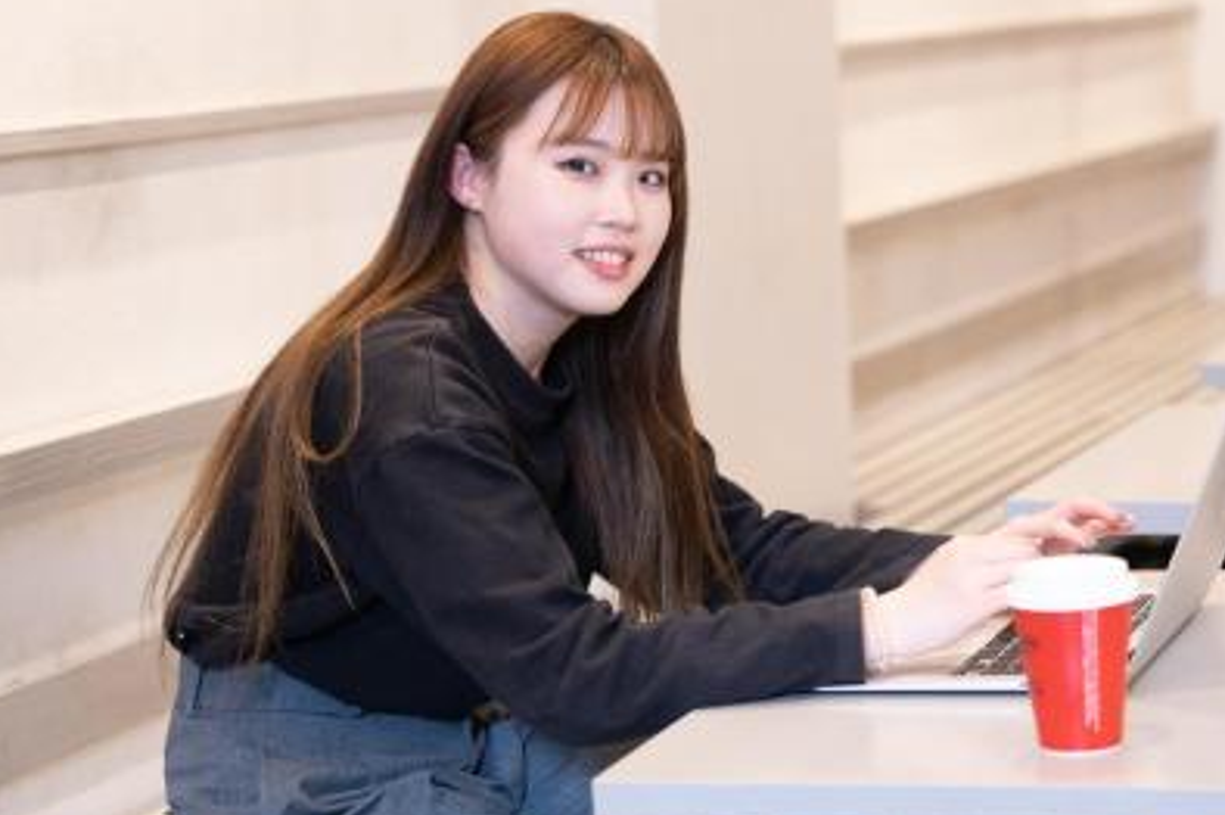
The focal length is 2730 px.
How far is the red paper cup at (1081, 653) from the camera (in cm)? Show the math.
Opposite edges: (1075, 553), (1075, 753)
Real size ≈ 14.7 cm
Apparent size = 753 − 553 = 200 px
Depth = focal length × real size / apparent size = 2730 × 14.7 / 200 = 200.7 cm
